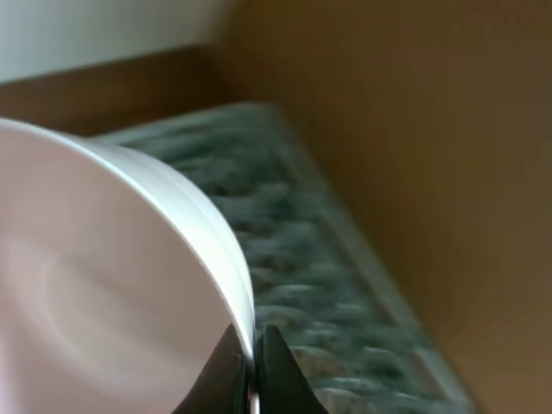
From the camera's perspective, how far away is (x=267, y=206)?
17.23 inches

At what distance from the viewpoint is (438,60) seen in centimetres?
35.1

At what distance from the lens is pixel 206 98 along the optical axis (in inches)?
20.41

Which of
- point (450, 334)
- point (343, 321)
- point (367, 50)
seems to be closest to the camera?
point (367, 50)

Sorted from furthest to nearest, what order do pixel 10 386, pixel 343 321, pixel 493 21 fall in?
1. pixel 343 321
2. pixel 493 21
3. pixel 10 386

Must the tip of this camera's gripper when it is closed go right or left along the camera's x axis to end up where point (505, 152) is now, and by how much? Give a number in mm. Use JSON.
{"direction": "right", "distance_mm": 212}

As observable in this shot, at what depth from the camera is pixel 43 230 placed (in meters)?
0.13

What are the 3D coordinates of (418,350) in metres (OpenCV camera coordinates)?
(0.158, 0.161, 0.432)

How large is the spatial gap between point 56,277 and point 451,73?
0.36m

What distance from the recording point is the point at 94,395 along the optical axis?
13.2cm

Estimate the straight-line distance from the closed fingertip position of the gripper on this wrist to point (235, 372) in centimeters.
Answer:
2.7

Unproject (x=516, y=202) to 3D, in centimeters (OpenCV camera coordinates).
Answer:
(22.0, -0.4, 35.9)

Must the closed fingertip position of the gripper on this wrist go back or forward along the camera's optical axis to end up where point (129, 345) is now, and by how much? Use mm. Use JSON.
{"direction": "forward", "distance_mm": 44}

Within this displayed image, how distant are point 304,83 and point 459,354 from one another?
371mm

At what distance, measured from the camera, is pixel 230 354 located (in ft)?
0.24

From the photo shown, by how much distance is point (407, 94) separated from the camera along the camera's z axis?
15.06 inches

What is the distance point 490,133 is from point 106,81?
0.44 m

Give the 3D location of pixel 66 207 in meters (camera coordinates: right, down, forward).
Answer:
(-0.073, 0.000, 0.124)

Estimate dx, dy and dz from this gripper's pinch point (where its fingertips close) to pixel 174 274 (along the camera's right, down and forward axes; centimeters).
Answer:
(-2.8, -1.1, 3.5)

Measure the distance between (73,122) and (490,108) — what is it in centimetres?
43.9

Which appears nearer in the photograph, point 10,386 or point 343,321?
point 10,386

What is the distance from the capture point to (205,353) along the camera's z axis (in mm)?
129

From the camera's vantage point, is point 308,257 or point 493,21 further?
point 308,257

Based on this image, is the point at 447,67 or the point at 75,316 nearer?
the point at 75,316

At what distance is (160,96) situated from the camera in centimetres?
49.2

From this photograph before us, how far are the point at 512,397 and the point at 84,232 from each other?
1.627 feet

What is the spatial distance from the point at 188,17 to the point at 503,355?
581 millimetres
